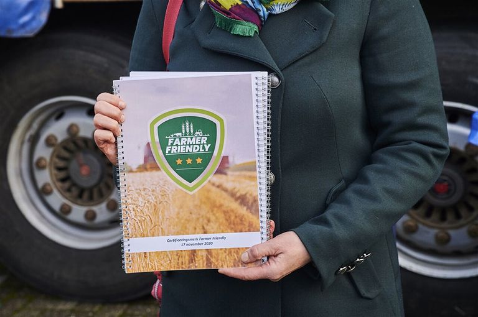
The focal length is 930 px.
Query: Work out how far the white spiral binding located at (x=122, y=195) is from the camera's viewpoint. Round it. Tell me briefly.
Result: It's 151 centimeters away.
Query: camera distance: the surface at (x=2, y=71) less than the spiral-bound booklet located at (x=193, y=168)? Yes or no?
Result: No.
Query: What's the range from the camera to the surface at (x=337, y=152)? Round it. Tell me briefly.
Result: Estimated at 157 centimeters.
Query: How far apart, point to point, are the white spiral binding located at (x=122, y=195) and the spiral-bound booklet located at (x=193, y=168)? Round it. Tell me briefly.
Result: They're about 13 centimeters apart.
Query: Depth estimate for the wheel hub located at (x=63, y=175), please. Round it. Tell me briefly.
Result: Somewhere near 297 centimeters.
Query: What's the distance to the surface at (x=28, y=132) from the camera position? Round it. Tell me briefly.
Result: Roughly 297 centimeters.
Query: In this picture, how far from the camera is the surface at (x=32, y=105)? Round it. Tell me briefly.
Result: The camera is 291 centimeters from the surface at (x=32, y=105).
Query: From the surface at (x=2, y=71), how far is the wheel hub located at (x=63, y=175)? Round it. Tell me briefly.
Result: 38 centimeters or so.
